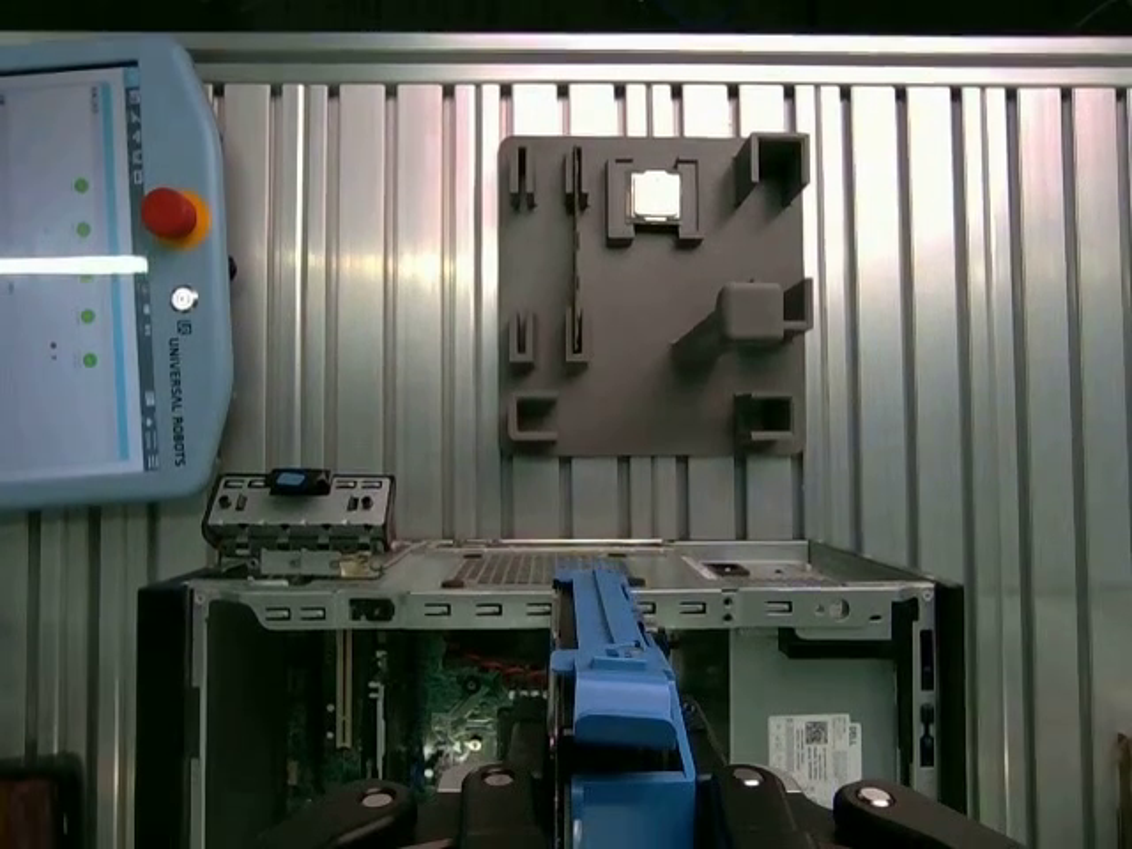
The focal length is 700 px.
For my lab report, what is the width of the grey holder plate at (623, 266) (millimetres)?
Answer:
The real-world width of the grey holder plate at (623, 266) is close to 200 mm.
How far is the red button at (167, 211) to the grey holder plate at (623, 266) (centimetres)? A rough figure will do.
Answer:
The segment joining the red button at (167, 211) and the grey holder plate at (623, 266) has a length of 28 cm.
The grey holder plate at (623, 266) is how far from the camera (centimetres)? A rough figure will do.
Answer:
The estimated depth of the grey holder plate at (623, 266) from the camera is 47 cm.
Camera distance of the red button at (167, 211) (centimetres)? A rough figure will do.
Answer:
The red button at (167, 211) is at a depth of 41 cm.
